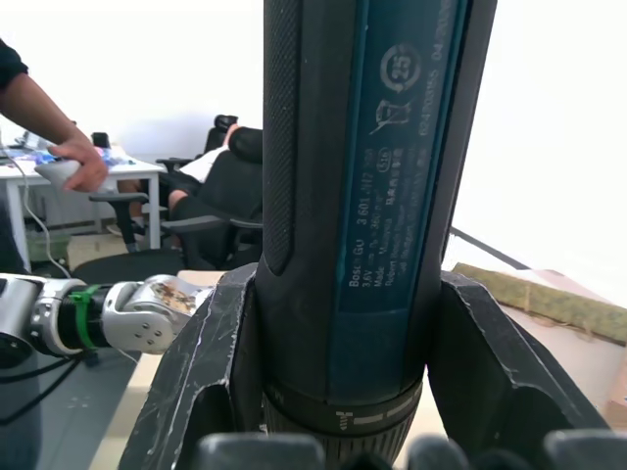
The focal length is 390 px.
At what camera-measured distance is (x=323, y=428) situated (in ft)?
0.249

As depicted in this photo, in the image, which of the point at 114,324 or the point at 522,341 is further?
the point at 114,324

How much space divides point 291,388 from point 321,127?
0.165 ft

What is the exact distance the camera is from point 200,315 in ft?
0.223

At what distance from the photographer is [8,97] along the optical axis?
63.6 centimetres

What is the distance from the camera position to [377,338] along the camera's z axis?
0.070 metres

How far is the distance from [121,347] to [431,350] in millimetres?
301

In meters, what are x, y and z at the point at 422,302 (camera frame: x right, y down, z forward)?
(0.020, 0.012, 0.072)

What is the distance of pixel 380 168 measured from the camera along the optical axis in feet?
0.192

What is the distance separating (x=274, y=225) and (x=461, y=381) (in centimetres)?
4.3

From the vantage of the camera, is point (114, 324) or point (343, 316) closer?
point (343, 316)

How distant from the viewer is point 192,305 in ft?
1.066

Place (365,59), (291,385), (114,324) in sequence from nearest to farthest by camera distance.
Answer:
(365,59)
(291,385)
(114,324)

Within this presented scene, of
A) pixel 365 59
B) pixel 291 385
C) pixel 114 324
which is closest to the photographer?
pixel 365 59

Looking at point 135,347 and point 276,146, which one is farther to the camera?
point 135,347

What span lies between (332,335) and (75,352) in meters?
0.331

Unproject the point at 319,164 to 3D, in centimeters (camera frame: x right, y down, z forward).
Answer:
(0.1, -1.1, 5.9)

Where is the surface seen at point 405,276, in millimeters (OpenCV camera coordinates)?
(15, 7, 66)

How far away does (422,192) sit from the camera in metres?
0.061

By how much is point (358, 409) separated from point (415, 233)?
3.7 cm

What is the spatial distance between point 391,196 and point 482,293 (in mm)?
29

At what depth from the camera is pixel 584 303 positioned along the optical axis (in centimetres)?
58.9

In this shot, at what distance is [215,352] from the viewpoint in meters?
0.061
